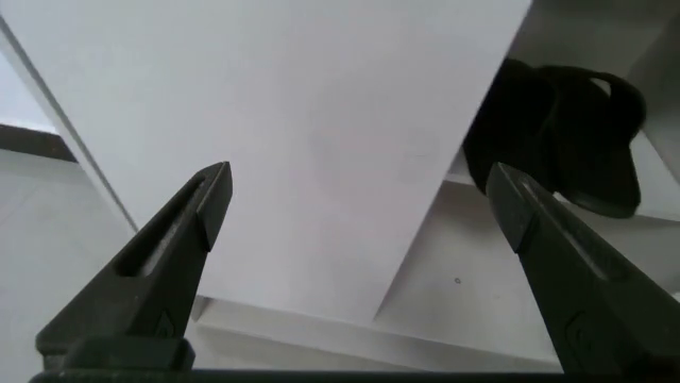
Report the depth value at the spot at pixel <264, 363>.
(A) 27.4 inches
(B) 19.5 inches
B

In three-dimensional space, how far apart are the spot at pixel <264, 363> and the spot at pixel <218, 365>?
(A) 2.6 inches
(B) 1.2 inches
A

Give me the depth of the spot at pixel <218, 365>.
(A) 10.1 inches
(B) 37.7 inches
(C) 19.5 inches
C

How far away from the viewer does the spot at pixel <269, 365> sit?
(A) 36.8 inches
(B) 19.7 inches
B

